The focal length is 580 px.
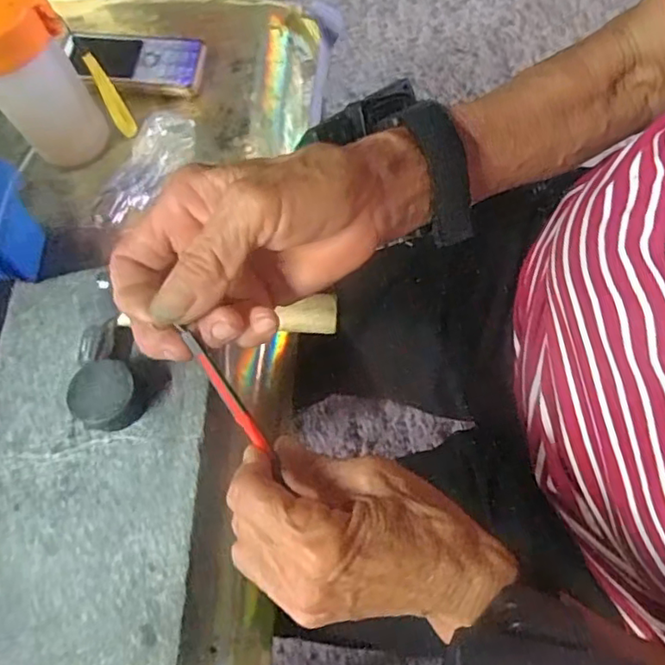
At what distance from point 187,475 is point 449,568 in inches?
6.45

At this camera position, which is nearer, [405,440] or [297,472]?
[297,472]

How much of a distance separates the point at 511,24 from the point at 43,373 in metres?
1.253

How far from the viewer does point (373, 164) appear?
0.798ft

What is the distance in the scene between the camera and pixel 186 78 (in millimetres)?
507

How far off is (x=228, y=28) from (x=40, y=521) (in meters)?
0.443

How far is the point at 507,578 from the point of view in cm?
22.9

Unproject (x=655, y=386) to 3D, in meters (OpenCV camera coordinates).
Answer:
(0.141, 0.024, 0.241)

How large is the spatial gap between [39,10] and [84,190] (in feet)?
0.444

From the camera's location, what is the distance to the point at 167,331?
228 millimetres

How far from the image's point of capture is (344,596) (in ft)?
0.721

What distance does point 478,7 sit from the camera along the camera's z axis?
1.274 metres

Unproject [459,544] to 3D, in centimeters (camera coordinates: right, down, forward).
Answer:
(5.2, 8.5, 23.0)

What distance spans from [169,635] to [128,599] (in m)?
0.029

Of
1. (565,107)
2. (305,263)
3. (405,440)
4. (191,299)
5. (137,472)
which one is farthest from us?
(405,440)

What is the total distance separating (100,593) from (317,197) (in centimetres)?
23.5

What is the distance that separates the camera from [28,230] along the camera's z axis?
0.455m

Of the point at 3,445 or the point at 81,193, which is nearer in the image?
the point at 3,445

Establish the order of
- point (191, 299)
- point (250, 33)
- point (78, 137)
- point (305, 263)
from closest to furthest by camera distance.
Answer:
1. point (191, 299)
2. point (305, 263)
3. point (78, 137)
4. point (250, 33)

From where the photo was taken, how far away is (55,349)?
36.7 centimetres

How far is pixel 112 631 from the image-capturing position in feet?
0.993

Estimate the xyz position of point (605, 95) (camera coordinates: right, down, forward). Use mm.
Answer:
(147, -127, 298)

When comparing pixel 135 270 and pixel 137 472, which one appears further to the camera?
pixel 137 472
